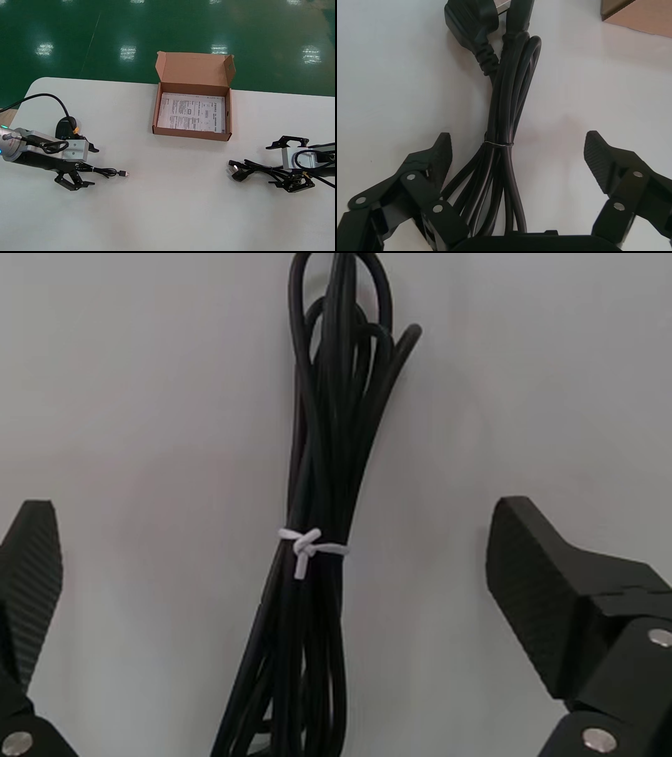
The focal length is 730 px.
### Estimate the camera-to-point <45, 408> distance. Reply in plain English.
Close to 6.8 in.

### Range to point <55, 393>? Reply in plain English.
Its depth is about 6.8 in.

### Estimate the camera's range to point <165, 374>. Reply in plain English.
About 6.8 in from the camera.

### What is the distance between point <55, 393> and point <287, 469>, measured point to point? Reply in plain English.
2.4 in or so.

